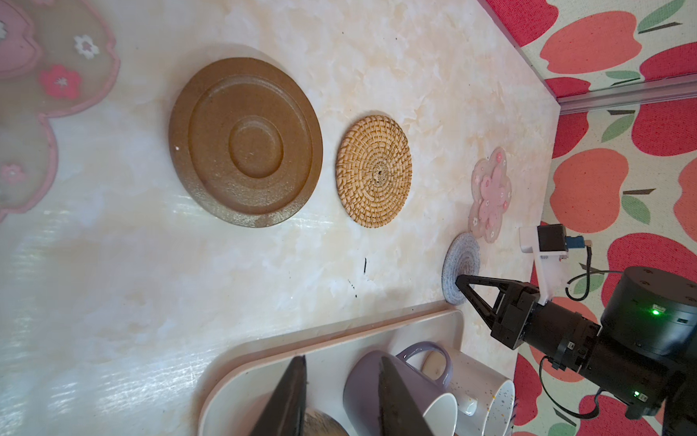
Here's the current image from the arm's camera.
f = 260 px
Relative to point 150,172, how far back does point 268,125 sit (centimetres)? 3.6 cm
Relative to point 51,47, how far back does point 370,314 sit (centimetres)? 17.6 cm
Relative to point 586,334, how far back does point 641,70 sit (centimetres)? 24.5 cm
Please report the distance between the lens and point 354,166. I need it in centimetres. 25.5 cm
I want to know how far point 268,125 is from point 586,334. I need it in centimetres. 37.8 cm
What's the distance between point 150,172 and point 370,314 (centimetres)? 24.2 cm
